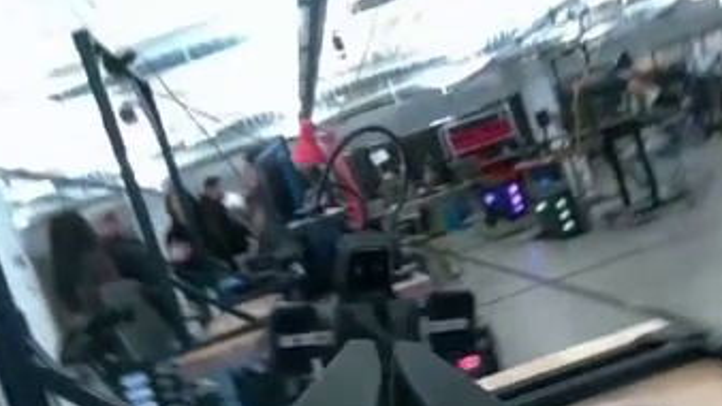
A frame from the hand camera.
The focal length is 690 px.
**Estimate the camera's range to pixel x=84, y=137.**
Around 4275 mm

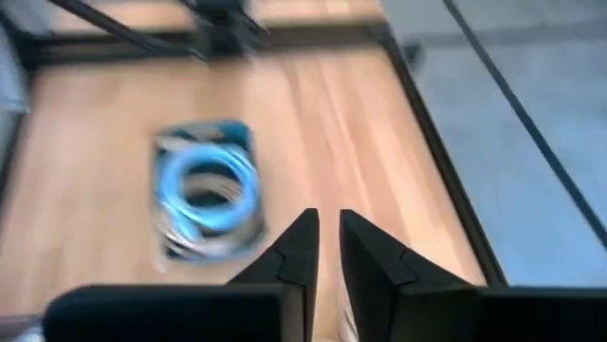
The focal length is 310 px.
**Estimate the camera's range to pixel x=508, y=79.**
Around 1919 mm

